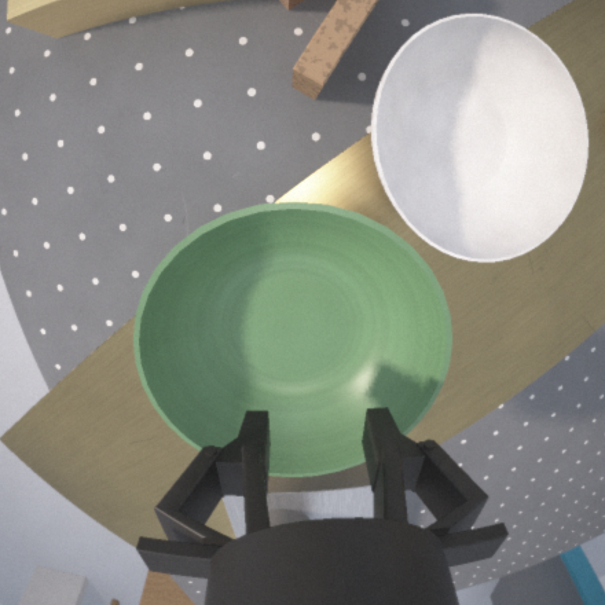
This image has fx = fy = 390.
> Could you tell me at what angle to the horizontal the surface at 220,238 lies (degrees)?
59°
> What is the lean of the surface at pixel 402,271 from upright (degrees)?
32°
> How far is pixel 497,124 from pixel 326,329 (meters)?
0.15 m
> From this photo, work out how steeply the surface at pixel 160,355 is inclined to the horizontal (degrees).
60°
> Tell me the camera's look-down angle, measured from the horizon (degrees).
66°
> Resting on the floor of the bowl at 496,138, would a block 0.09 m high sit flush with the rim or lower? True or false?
false
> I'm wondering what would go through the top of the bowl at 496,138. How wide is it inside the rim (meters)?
0.11 m
